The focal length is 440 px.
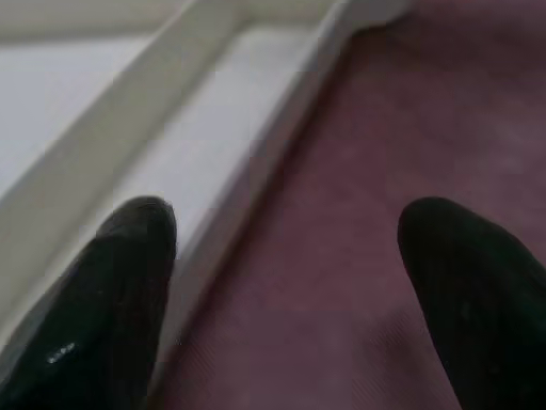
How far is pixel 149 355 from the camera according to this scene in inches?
2.92

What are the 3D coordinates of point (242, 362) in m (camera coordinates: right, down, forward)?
(-0.008, 0.043, 0.121)

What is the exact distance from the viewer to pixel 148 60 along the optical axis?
0.16 metres

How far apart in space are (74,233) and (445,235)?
11.6 cm

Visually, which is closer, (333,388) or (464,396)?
(464,396)

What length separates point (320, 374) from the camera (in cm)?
11.8

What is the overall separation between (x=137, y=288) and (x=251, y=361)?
0.06 metres

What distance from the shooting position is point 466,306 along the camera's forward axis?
74 mm

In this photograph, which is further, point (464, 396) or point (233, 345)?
point (233, 345)

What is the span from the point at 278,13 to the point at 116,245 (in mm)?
171

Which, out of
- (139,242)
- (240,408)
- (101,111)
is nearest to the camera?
(139,242)

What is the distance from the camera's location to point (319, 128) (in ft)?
0.58

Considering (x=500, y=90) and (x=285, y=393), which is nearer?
(x=285, y=393)

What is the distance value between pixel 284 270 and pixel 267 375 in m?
0.03

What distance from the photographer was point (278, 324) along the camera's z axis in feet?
0.42

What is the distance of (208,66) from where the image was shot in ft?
0.64

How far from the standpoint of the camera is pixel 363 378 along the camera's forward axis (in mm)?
116

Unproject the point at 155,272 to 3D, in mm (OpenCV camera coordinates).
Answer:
(-21, 12, 77)

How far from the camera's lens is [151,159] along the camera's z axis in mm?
164

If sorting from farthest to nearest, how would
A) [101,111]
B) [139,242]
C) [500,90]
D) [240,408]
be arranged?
[500,90]
[101,111]
[240,408]
[139,242]

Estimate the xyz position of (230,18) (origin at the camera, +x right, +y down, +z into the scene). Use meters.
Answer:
(-0.020, -0.088, 0.202)
